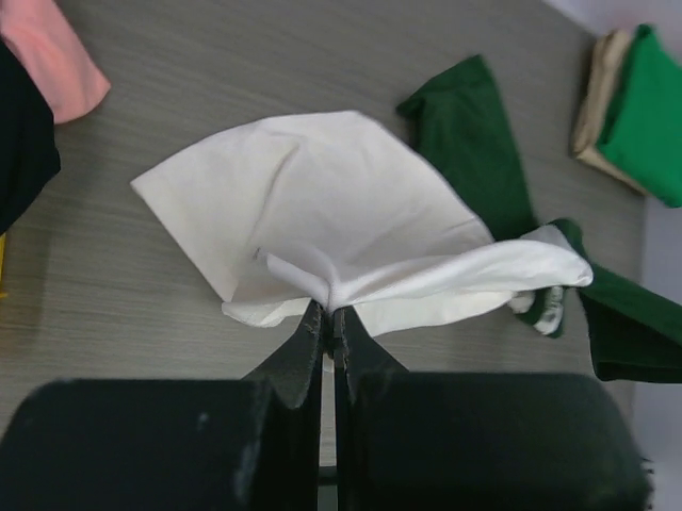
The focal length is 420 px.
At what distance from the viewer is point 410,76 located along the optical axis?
1.727 ft

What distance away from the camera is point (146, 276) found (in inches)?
14.99

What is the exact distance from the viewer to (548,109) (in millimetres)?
645

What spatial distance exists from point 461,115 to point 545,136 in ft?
0.571

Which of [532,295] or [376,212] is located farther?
[532,295]

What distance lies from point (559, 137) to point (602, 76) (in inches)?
4.57

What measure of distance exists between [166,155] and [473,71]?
42.0 cm

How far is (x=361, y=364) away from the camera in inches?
3.47

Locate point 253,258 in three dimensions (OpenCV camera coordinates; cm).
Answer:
(-9.0, 0.0, 42.4)

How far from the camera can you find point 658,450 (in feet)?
2.402

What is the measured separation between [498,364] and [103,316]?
0.483 meters

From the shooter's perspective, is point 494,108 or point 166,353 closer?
point 166,353

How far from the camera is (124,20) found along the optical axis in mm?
381

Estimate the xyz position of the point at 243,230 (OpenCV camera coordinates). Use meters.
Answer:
(-0.099, -0.028, 0.422)

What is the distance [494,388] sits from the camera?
0.111 ft

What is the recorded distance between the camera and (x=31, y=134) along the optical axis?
0.272 m

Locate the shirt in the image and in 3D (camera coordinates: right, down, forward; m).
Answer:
(320, 202), at (-0.024, -0.060, 0.456)

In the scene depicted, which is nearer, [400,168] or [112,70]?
[112,70]
